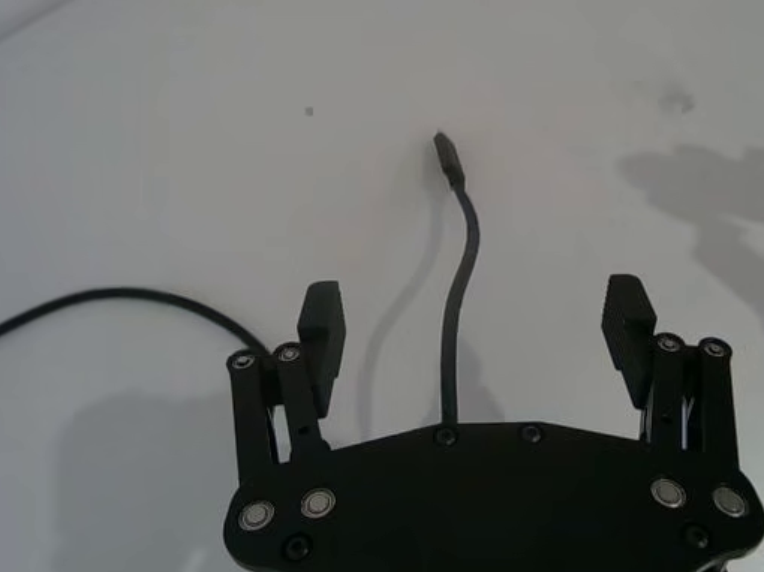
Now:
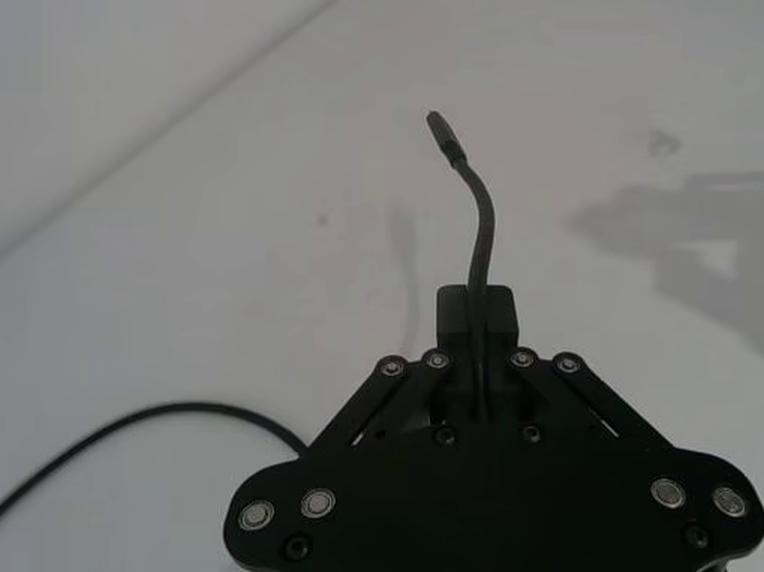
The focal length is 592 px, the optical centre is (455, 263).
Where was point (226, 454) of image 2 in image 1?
[198, 386]
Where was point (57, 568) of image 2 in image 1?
[28, 480]
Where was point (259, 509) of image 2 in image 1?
on the gripper
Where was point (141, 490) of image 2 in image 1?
[112, 413]
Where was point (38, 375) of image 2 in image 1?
[1, 286]
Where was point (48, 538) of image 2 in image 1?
[18, 451]
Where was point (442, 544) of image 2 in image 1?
on the gripper
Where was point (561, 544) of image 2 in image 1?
on the gripper
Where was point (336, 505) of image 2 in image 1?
on the gripper
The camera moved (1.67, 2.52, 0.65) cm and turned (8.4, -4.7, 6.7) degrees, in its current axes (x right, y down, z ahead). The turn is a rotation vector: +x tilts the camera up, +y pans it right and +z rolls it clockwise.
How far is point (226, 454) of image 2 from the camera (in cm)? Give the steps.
In image 1: (198, 386)
Lens distortion: small
Corrected for the turn = (198, 386) rotated by (-8.4, 4.7, -6.7) degrees = (265, 502)
Parallax in y = 502 − 454 = 48 px
Pixels from centre = 502 − 263 = 239 px
Depth = (focal length × move down − pixels from centre × move ahead) / parallax = (592 × 2.52 − 239 × 0.65) / 48 = (1491.84 − 155.35) / 48 = 1336.49 / 48 = 27.8 cm
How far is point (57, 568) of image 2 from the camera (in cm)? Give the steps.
In image 1: (28, 480)
Lens distortion: small
Corrected for the turn = (28, 480) rotated by (-8.4, 4.7, -6.7) degrees = (104, 618)
Parallax in y = 618 − 568 = 50 px
Pixels from centre = 618 − 263 = 355 px
Depth = (focal length × move down − pixels from centre × move ahead) / parallax = (592 × 2.52 − 355 × 0.65) / 50 = (1491.84 − 230.75) / 50 = 1261.09 / 50 = 25.2 cm
